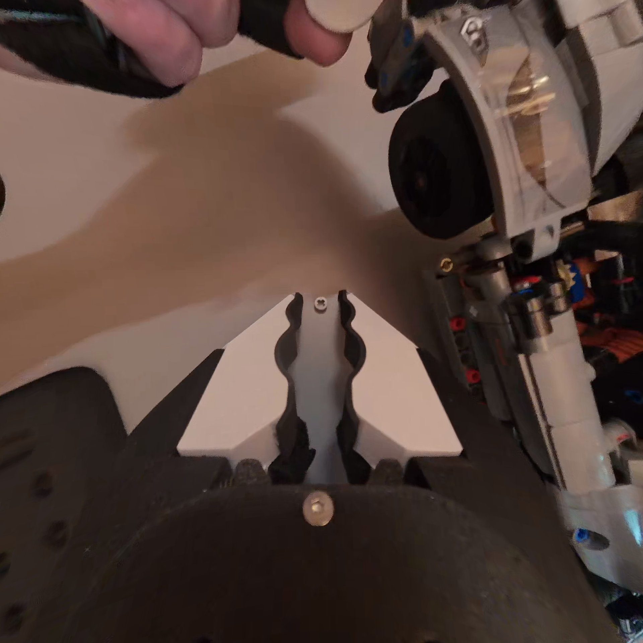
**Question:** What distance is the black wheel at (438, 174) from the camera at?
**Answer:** 8.6 cm.

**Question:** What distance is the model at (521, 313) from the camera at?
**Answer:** 7.6 cm.

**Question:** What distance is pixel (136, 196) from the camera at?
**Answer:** 16.3 cm.

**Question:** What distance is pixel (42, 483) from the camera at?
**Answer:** 11.9 cm.

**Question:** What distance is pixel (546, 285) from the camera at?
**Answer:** 7.6 cm.

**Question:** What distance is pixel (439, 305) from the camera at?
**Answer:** 11.1 cm.

